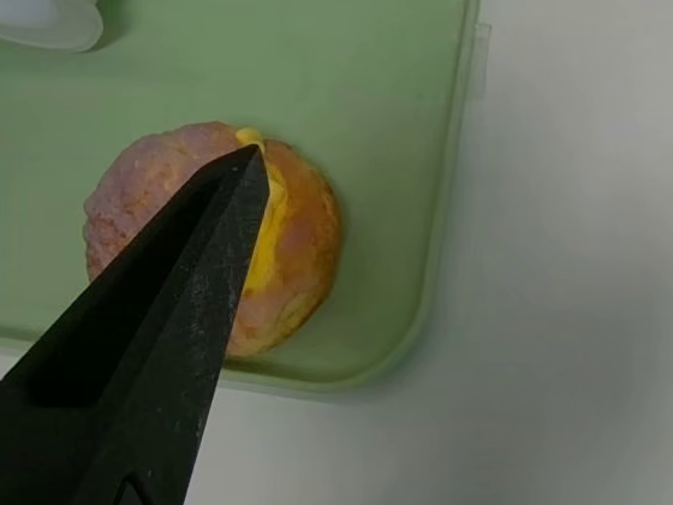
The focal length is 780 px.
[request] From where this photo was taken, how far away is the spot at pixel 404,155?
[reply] 27.7 cm
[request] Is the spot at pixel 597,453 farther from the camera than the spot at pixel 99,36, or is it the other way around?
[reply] the spot at pixel 99,36
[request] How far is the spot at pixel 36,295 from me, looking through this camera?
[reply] 31.7 cm
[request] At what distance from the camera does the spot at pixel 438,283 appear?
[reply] 26.3 cm
